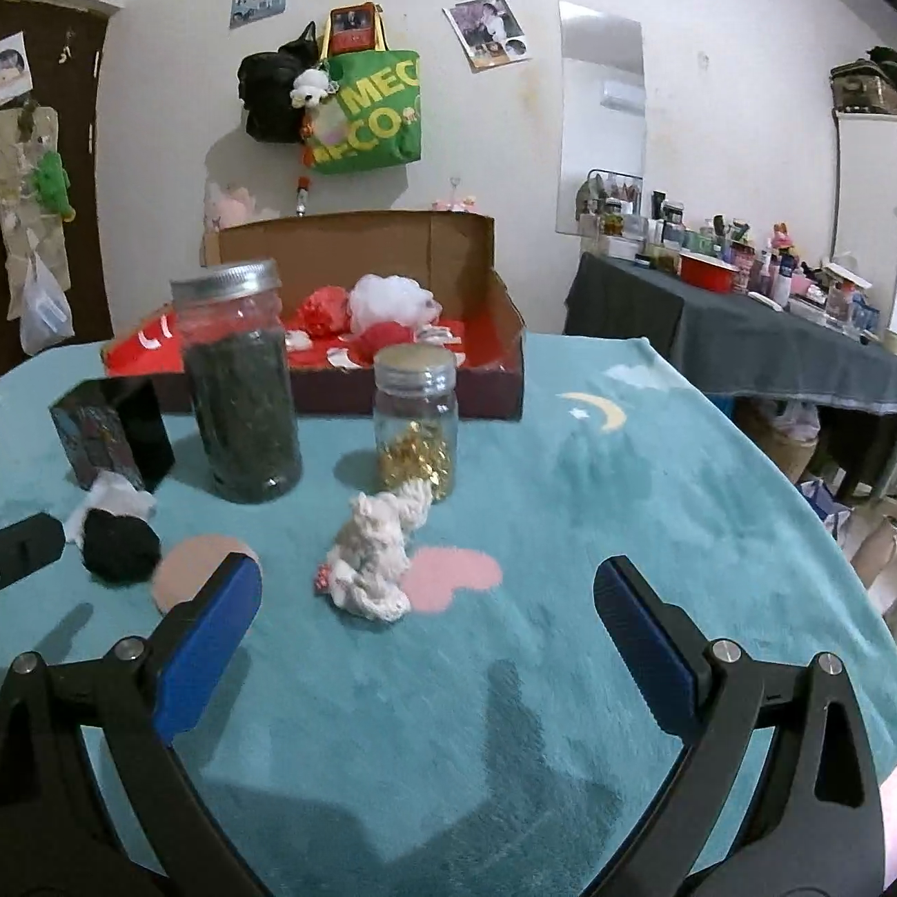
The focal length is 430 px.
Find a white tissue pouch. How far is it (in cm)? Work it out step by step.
Location: (377, 300)
Endpoints: (349, 305), (433, 299)
Size in pixels = √((433 - 349)² + (305 - 299)²) = 84 px
Real size ≈ 8.8 cm
Depth = focal length × real size / size in pixels = 430 × 8.8 / 84 = 45.0 cm
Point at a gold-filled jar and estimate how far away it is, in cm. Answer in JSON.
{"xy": [415, 375], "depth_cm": 19.4}
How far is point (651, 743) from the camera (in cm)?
10.8
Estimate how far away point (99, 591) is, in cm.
15.7
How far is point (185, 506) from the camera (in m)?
0.219
